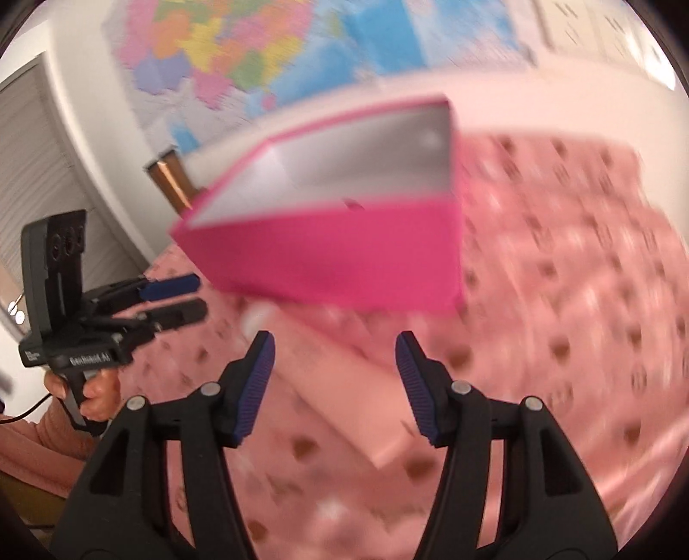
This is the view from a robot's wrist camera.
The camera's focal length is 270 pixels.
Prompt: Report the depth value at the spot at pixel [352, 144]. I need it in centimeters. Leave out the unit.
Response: 35.7

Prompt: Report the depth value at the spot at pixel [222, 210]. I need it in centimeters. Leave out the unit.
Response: 32.8

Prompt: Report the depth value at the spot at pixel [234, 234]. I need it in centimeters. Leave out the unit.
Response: 21.1

